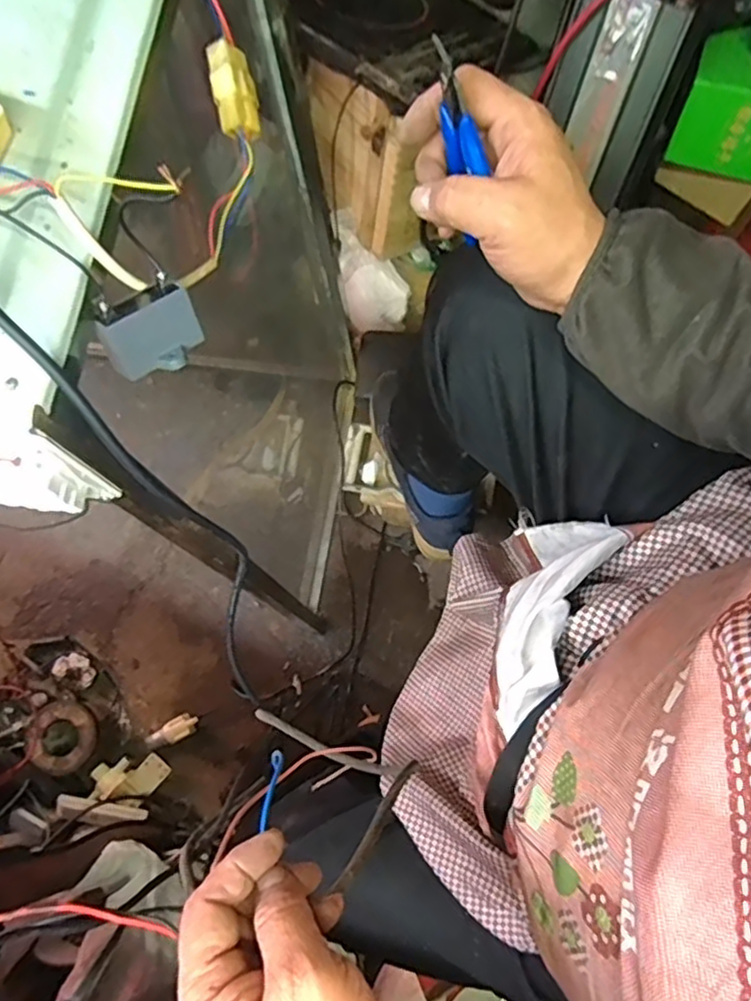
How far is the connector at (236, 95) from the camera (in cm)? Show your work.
Opposite edges: (223, 38), (243, 137)
True size ≈ 5.6 cm
Apparent size = √((243 - 223)² + (137 - 38)²) = 101 px
Focal length ≈ 650 px
Depth = focal length × true size / apparent size = 650 × 5.6 / 101 = 36.0 cm
